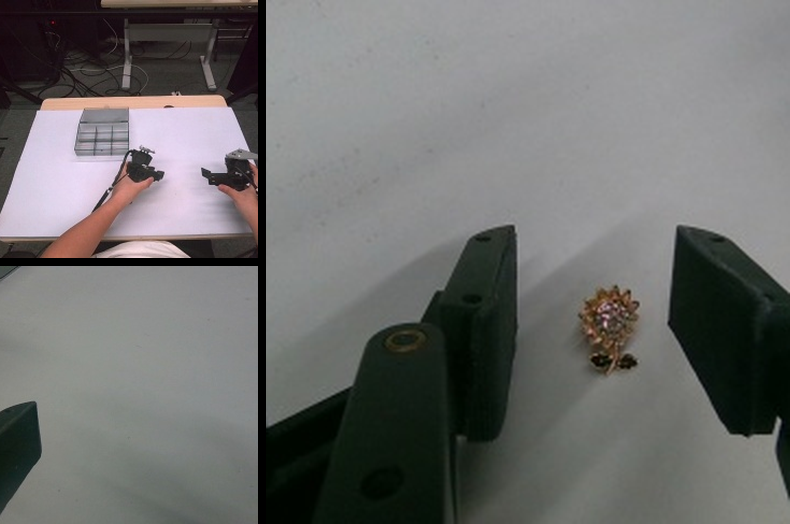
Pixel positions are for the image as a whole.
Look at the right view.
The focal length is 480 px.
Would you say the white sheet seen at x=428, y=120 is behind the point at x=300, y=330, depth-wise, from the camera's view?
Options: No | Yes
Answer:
Yes
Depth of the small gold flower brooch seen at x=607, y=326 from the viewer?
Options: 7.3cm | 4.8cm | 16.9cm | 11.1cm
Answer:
11.1cm
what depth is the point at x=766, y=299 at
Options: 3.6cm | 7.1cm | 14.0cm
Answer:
7.1cm
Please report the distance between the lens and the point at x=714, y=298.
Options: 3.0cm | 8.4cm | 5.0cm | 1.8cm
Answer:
8.4cm
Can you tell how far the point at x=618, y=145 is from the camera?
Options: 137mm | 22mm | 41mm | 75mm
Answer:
137mm
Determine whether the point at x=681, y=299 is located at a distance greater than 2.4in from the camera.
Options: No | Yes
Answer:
Yes
